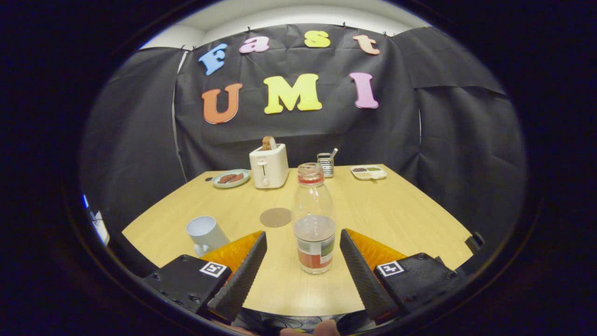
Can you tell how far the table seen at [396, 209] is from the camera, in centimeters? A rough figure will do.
40 cm from the camera.
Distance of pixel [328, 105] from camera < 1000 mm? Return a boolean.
true
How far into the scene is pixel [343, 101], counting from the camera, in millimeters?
Roughly 789 mm.
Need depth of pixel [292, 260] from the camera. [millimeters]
Estimated at 281 mm.
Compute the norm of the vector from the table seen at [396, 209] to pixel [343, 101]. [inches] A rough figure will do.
29 in
